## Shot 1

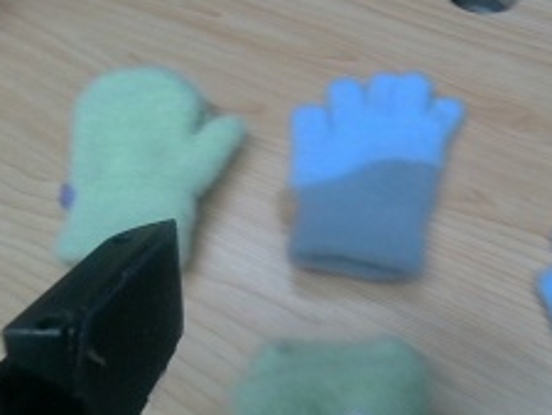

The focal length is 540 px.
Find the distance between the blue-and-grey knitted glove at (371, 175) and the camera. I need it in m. 0.247
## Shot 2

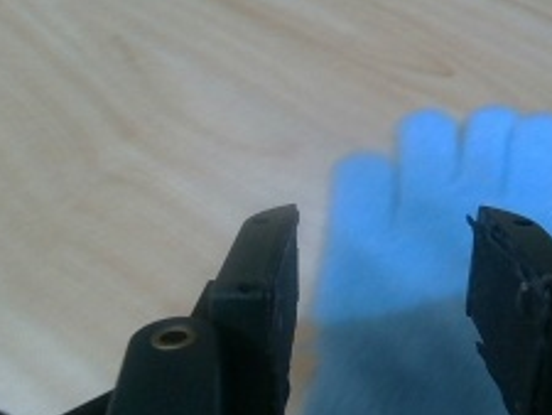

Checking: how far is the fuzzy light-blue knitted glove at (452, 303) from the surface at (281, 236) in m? 0.067
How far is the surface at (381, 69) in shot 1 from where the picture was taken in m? 0.312
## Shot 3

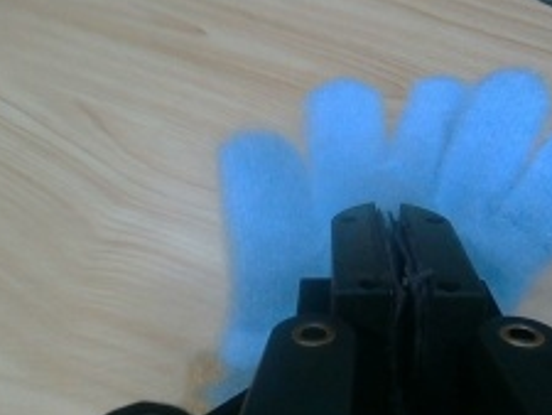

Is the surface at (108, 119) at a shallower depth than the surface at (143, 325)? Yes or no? No
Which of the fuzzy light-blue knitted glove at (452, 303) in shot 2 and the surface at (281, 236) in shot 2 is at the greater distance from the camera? fuzzy light-blue knitted glove at (452, 303) in shot 2
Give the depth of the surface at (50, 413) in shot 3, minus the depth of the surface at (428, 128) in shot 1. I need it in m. -0.100
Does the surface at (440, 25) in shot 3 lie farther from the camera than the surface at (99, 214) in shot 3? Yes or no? Yes
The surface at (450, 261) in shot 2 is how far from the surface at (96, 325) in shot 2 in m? 0.105
